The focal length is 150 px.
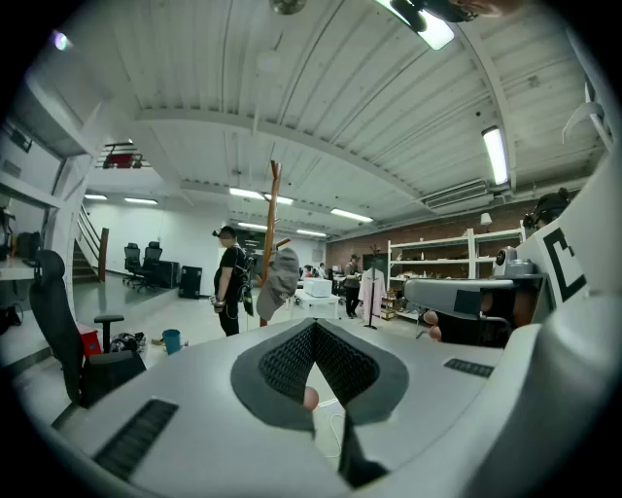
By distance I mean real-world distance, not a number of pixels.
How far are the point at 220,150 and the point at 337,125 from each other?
1.78m

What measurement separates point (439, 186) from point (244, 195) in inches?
148.52

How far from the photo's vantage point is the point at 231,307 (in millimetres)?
1500

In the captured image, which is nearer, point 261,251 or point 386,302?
point 386,302

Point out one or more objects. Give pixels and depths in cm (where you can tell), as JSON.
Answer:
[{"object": "coat stand", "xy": [272, 210], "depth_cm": 60.1}, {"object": "person", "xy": [230, 283], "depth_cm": 149.8}, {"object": "blue bucket", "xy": [173, 338]}, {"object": "grey cap", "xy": [283, 276], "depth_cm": 51.1}]

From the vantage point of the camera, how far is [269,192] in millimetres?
3228

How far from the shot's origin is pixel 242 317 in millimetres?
2717

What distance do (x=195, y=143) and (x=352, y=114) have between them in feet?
7.26

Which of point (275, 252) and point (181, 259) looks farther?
point (181, 259)

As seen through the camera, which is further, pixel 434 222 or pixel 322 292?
pixel 434 222

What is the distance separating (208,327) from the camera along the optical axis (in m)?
2.08

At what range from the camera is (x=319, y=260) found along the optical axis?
536.6 centimetres

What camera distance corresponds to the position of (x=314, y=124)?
1.46m

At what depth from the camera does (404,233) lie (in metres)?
3.80

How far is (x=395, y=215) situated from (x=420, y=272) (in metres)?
1.74

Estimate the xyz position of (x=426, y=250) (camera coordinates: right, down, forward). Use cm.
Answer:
(272.3, 6.4, 301.0)

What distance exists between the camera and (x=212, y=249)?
3.75 metres

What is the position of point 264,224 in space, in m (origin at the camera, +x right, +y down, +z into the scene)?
(-1.678, -0.837, 5.036)
